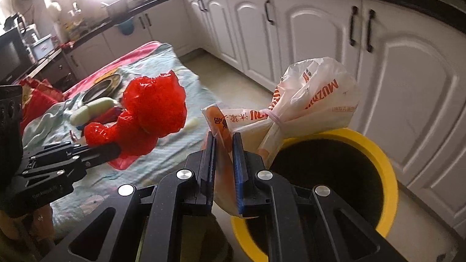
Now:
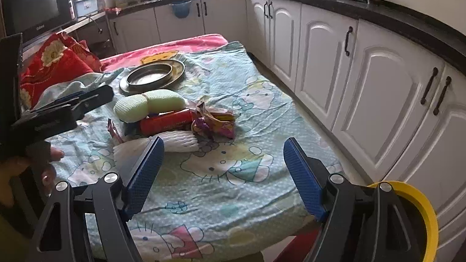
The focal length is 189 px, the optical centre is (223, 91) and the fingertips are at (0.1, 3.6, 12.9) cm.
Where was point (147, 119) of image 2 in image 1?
[90, 120]
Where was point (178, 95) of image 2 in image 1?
[108, 98]
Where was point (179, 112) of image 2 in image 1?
[110, 109]
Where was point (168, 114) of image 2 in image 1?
[103, 113]
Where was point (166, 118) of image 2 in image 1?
[102, 117]
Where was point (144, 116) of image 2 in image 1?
[88, 119]
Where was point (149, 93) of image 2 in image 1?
[90, 103]
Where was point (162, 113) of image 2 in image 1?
[99, 114]
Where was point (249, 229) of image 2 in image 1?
[154, 180]
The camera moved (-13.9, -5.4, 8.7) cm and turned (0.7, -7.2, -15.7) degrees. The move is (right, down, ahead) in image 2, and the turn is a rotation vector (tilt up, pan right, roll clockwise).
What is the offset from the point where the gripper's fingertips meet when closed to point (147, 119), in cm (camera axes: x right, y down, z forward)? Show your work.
Same point in image 1: (90, 120)
Lens distortion: too large to triangulate
Depth by eye ≈ 30.1 cm
Right of the camera ≈ -13.0 cm
Down from the camera ≈ 4.7 cm
From the fingertips = (right, down, depth) - fingertips = (-13.0, 4.7, 30.1) - (0.1, 3.6, 12.9) = (-13.1, 1.1, 17.2) cm
Would the fingertips close on that exact spot? no
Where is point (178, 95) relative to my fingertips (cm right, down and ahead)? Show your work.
Same point in image 1: (108, 98)
Lens distortion: too large to triangulate
Depth by eye ≈ 33.5 cm
Right of the camera ≈ -8.2 cm
Down from the camera ≈ 0.8 cm
From the fingertips = (right, down, depth) - fingertips = (-8.2, 0.8, 33.5) - (0.1, 3.6, 12.9) = (-8.3, -2.8, 20.6) cm
Would the fingertips close on that exact spot? no
